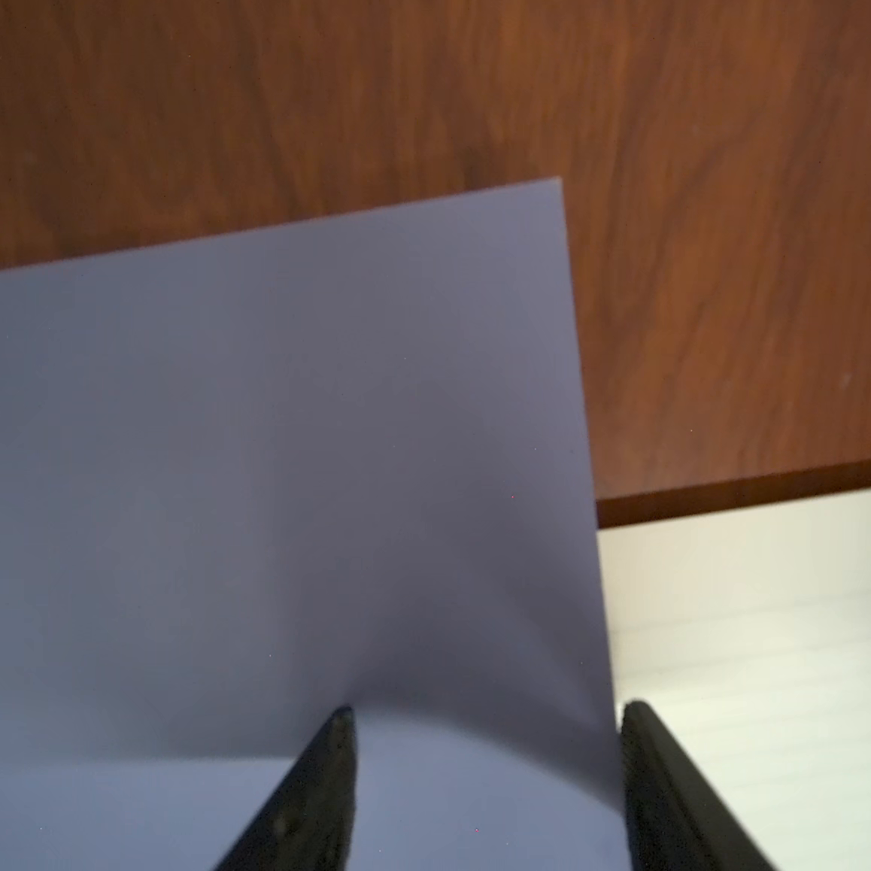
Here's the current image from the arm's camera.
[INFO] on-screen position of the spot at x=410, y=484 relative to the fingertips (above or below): Above.
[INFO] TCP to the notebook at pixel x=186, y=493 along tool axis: 13 mm.
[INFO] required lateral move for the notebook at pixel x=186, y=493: Left.
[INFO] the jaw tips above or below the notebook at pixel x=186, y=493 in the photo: Below.
